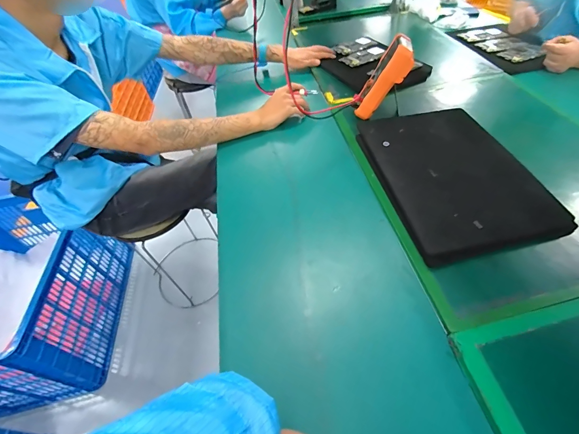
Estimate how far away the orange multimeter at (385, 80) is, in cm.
65.6
